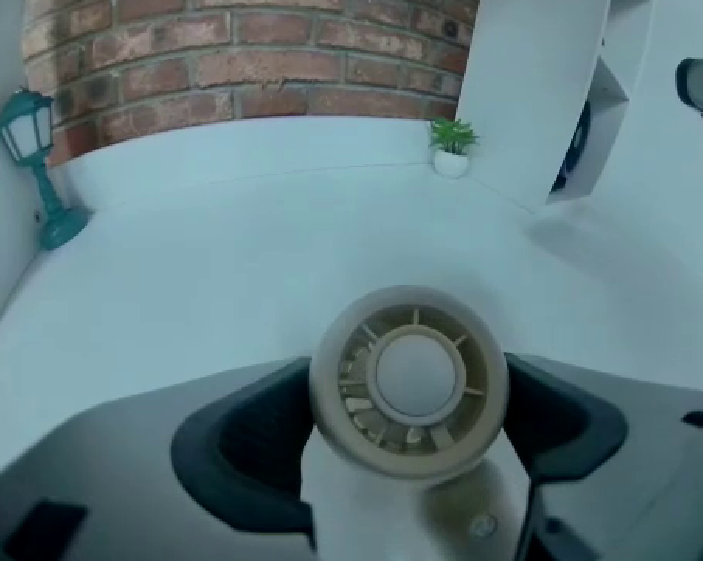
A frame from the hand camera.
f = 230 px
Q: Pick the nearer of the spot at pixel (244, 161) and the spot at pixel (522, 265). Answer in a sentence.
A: Between the spot at pixel (522, 265) and the spot at pixel (244, 161), the nearer to the camera turns out to be the spot at pixel (522, 265).
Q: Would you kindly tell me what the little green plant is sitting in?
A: A small white pot
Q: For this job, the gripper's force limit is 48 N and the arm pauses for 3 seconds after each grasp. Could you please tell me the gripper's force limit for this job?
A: The gripper's force limit is 48 N.
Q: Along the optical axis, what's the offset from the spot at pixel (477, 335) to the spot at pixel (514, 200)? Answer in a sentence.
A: Depth-wise, the spot at pixel (514, 200) exceeds the spot at pixel (477, 335) by 22.3cm.
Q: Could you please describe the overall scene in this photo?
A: A gripper with dark fingertips holds a round beige object with spokes and a central disc above a pale surface. In the background there are a teal lamp-post ornament, a small green plant and a brick-patterned wall. An open compartment at the right holds something dark and round.
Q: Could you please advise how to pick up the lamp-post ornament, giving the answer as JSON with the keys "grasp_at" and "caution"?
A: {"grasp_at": "the slim post between the lantern and the base", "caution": "grip gently and keep it upright"}
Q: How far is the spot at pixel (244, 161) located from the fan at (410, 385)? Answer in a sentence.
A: The spot at pixel (244, 161) and the fan at (410, 385) sit about 37.0cm from each other.
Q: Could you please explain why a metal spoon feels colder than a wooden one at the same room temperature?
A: Metal conducts heat away from your hand faster than wood does, so it feels colder.
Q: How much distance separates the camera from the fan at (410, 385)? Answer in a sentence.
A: The distance from the camera to the fan at (410, 385) is 8.7cm.
